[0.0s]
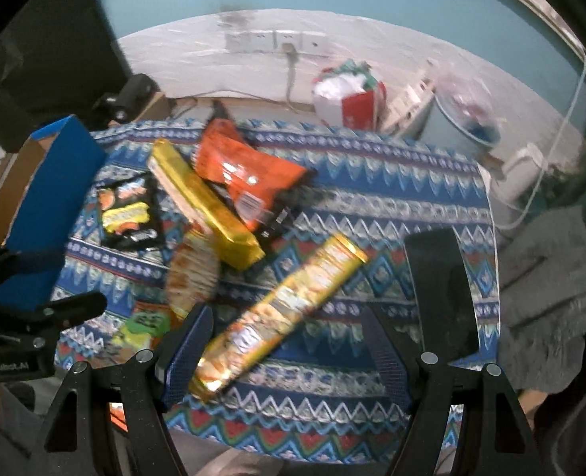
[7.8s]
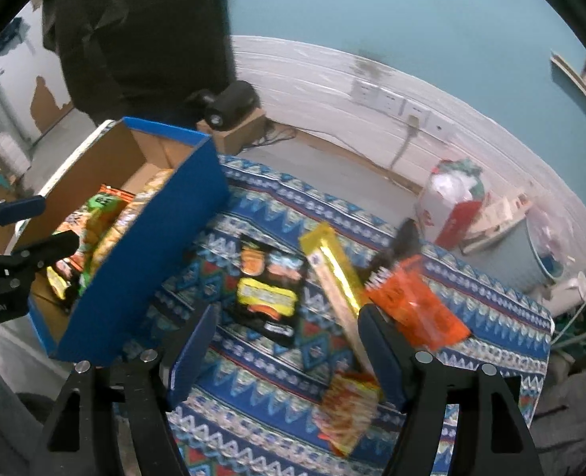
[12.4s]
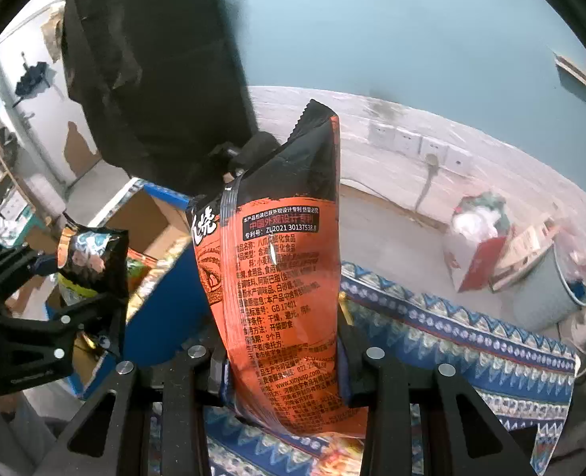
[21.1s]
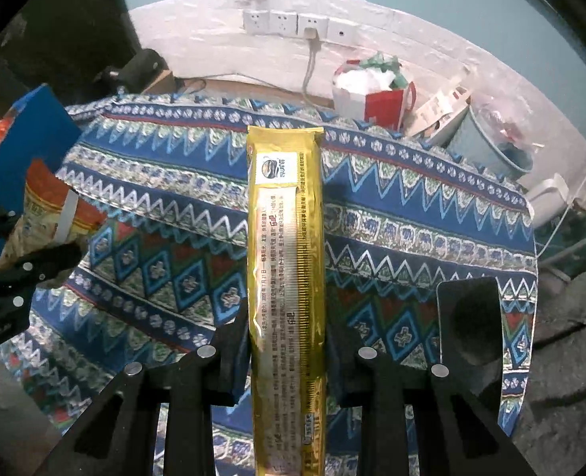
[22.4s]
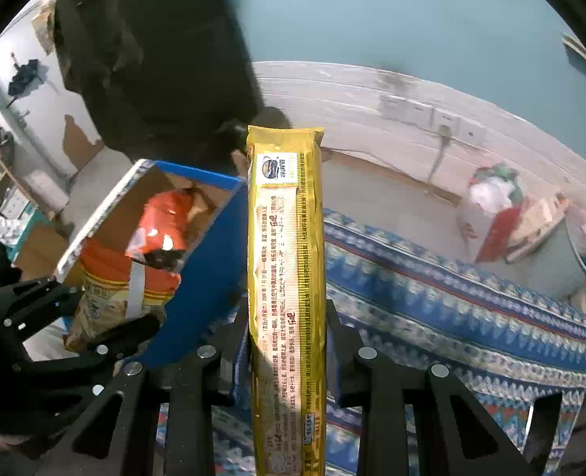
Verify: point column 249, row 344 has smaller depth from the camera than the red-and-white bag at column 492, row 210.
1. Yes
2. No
1
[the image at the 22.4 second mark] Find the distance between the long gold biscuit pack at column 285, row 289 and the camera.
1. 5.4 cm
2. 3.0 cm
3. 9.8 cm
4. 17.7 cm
3
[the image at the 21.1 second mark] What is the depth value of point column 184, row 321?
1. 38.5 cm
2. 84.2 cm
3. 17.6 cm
3
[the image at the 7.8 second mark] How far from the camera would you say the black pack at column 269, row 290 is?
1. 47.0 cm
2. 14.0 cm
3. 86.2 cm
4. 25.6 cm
4
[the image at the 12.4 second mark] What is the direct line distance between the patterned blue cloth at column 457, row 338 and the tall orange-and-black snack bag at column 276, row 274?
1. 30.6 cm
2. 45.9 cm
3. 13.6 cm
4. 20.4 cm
1
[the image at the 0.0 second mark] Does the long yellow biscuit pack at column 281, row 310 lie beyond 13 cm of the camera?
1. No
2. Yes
2
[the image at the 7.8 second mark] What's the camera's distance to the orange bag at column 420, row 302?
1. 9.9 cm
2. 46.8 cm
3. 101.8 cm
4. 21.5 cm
4
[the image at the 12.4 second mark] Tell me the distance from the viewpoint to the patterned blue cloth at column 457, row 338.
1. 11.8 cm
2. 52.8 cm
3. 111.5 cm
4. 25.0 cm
4
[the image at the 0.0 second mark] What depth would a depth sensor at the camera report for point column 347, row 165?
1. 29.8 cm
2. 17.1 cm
1
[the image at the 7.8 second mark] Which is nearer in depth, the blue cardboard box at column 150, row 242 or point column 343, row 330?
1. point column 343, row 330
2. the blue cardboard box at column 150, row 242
2
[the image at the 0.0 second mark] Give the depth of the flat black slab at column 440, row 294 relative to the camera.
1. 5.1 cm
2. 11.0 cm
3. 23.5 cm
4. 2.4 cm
3
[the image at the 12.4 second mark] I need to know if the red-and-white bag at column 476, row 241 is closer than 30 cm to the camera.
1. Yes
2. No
2
